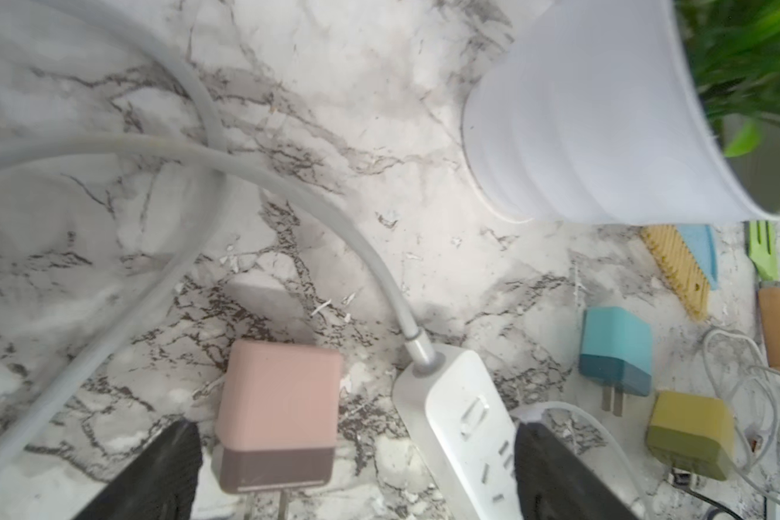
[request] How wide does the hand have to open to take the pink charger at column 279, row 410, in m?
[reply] Around 0.044 metres across.
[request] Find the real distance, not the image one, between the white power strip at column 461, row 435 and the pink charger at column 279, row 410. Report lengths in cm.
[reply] Roughly 9.0 centimetres in a straight line.
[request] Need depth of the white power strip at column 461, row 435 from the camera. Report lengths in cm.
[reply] It's roughly 18.0 centimetres from the lens.
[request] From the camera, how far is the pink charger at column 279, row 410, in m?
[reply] Around 0.142 metres.
